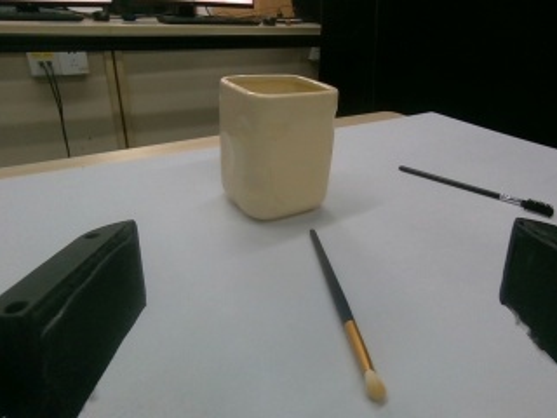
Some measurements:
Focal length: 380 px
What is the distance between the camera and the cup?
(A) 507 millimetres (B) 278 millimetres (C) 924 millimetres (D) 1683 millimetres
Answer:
B
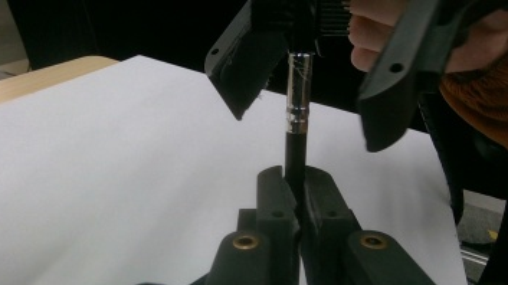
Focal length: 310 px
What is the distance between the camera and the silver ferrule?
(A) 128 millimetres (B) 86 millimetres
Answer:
B
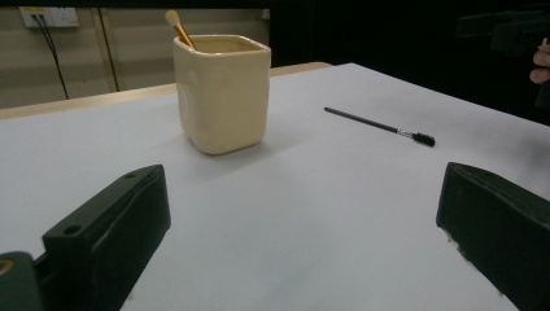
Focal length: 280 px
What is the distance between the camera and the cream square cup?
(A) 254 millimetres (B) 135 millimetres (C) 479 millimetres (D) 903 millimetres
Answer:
A
